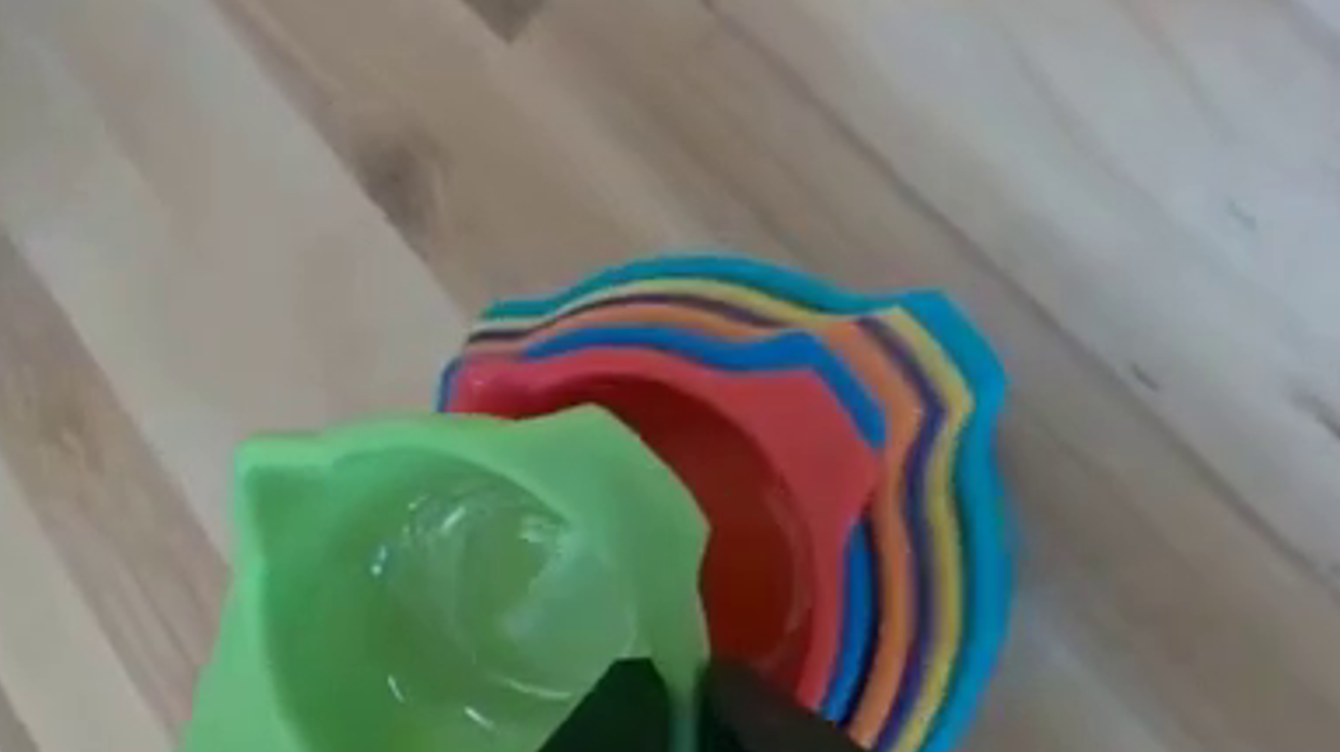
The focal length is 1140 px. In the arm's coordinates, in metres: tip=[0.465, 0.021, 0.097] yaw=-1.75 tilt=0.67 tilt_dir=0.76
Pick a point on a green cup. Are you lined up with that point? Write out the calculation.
Green cup: at (467, 547)
Where the gripper would land if lowered vertically: (784, 683)
Offset right in the image ~ -0.031 m
Offset up in the image ~ 0.016 m
Image right, in the arm's axes = (cos(yaw), sin(yaw)) = (cos(-1.75), sin(-1.75)) = (-0.178, -0.984)
Image up, in the arm's axes = (-sin(yaw), cos(yaw)) = (0.984, -0.178)
Move = offset right * image right + offset up * image up = -0.031 * (-0.178, -0.984) + 0.016 * (0.984, -0.178) = (0.021, 0.028) m
New position = tip + move = (0.465, 0.021) + (0.021, 0.028) = (0.486, 0.049) m
Distance to move = sqrt(0.021**2 + 0.028**2) = 0.035 m
Lined up (within 0.02 m)? 0.035 >= 0.02, so no
